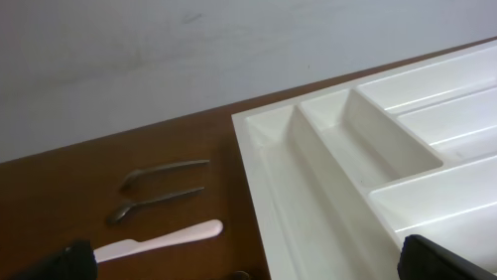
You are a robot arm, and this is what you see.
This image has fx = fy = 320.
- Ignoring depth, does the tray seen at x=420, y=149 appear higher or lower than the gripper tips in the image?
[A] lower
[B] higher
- B
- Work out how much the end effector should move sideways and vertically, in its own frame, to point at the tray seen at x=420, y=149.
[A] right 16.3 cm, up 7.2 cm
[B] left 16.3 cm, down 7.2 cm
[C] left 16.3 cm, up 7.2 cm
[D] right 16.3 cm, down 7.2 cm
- D
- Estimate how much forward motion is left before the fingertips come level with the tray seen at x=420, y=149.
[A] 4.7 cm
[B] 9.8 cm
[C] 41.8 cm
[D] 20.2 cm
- D
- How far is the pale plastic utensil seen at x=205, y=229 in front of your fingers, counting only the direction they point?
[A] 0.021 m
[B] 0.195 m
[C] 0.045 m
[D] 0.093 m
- B
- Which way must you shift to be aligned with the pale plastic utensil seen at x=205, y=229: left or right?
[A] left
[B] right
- A
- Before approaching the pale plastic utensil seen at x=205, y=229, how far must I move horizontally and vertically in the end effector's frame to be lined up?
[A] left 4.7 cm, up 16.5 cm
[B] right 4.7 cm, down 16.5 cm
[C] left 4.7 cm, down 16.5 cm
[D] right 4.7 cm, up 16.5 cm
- C
